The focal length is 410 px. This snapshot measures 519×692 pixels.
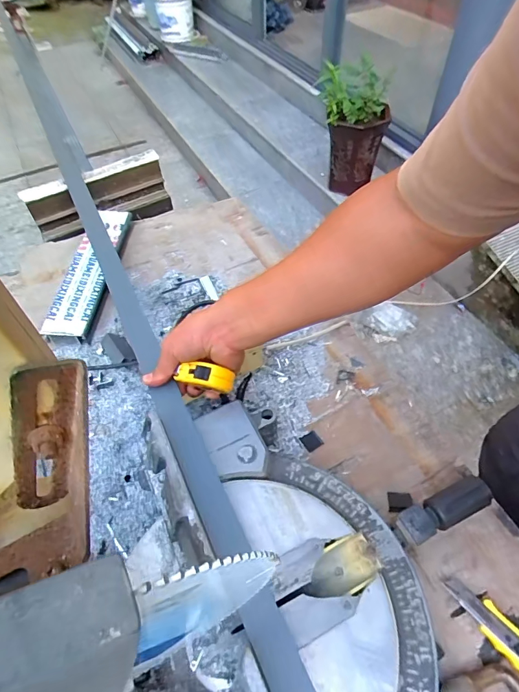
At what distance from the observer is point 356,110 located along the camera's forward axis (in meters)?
1.503

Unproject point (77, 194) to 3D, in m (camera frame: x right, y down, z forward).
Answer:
(-0.380, -0.316, 0.867)

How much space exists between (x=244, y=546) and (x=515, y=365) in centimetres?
142.8

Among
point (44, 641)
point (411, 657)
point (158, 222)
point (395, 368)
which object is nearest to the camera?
point (44, 641)

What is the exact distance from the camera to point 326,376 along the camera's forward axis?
2.208 ft

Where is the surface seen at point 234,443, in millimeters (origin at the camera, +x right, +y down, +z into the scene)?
(-32, 125, 527)

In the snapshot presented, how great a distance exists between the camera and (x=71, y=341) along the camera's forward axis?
71.0 cm

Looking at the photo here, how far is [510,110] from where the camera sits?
9.71 inches

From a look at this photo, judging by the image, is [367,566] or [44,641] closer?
[44,641]

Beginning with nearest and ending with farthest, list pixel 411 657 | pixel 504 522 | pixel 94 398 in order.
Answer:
pixel 411 657 < pixel 504 522 < pixel 94 398

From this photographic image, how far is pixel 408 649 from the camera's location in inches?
16.31

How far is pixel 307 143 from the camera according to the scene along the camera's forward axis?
202.4 centimetres

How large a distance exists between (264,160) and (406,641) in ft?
7.022

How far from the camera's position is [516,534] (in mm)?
524

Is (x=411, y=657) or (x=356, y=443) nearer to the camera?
(x=411, y=657)

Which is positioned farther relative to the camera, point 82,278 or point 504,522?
point 82,278

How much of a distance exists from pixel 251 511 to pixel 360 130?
4.957 feet

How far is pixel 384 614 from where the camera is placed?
1.352ft

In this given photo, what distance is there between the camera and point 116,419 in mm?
637

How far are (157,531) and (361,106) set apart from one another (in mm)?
1570

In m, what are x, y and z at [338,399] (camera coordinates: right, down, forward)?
(0.122, 0.083, 0.645)

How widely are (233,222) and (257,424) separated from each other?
53.5 cm

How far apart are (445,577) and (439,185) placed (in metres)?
0.445
